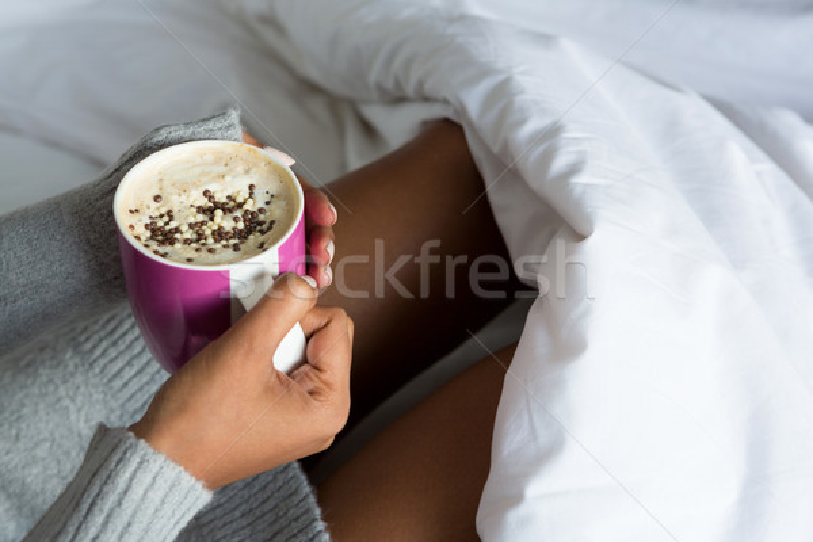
- Can you estimate how wide the pink mug actually is in m?
- approx. 0.095 m
- So how far away from us is the pink mug in this picture in m?
- approx. 0.531 m
